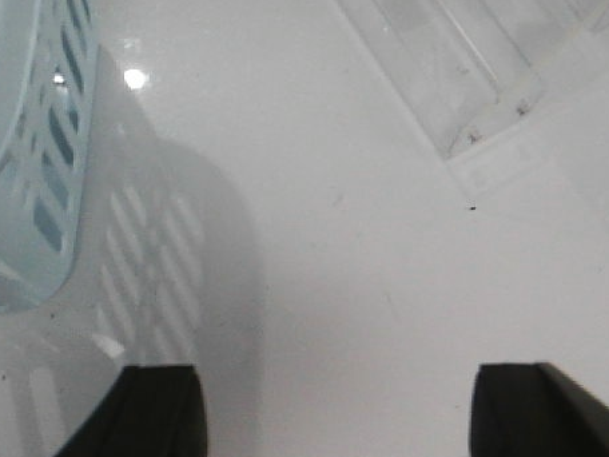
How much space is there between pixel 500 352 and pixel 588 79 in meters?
0.168

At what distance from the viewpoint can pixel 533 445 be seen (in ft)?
0.307

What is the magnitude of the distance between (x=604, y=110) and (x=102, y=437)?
35.2cm

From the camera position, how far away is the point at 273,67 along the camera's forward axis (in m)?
0.368

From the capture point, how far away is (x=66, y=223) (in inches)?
11.78

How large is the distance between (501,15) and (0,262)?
0.301m

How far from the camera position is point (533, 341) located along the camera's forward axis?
0.324m

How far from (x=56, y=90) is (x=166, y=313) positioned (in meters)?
0.114

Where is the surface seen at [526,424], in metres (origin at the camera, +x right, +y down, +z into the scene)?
(0.033, 0.029, 0.098)

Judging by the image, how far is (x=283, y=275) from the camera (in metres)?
0.329

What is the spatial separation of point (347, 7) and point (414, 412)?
0.750ft

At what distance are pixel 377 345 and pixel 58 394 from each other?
0.494ft

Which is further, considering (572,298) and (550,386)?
(572,298)

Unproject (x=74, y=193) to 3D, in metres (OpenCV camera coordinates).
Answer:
(-0.107, -0.016, 0.310)

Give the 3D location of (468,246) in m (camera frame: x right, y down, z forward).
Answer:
(0.085, 0.009, 0.339)

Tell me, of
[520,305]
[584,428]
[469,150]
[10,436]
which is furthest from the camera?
[469,150]

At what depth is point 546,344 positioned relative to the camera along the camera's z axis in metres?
0.324

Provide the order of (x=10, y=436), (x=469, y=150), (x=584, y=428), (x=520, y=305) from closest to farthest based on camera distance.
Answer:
(x=584, y=428) < (x=10, y=436) < (x=520, y=305) < (x=469, y=150)

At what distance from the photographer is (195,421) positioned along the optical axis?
108 millimetres

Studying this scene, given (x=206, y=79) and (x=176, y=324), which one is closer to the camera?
(x=176, y=324)

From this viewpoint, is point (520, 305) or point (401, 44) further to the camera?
point (401, 44)

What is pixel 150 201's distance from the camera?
0.339 meters

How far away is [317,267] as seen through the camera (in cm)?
33.1
